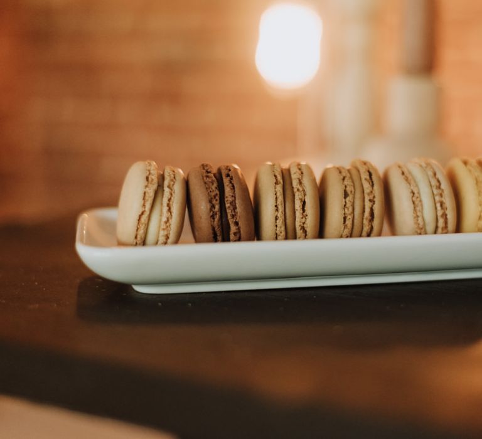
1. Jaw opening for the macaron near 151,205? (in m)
0.042
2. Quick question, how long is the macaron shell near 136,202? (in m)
0.045
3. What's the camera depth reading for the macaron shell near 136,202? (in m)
0.449
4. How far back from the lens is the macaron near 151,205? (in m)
0.449
